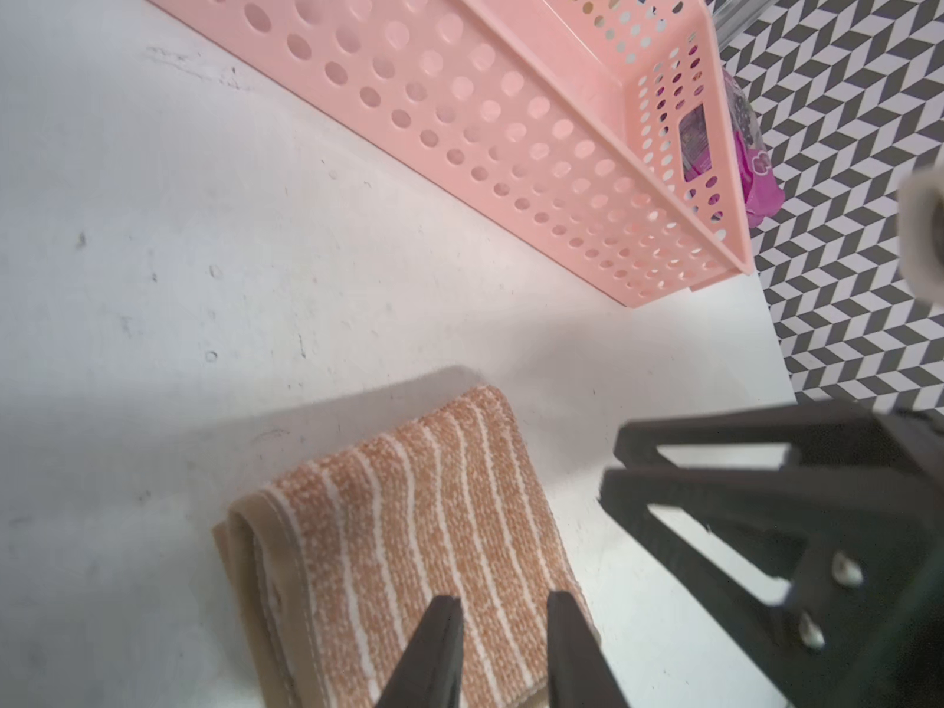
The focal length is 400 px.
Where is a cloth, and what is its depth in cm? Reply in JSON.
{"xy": [409, 527], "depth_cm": 15.3}
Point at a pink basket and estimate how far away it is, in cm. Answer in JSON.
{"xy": [490, 141], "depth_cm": 19.3}
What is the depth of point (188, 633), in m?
0.119
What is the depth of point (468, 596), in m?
0.164
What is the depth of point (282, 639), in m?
0.124
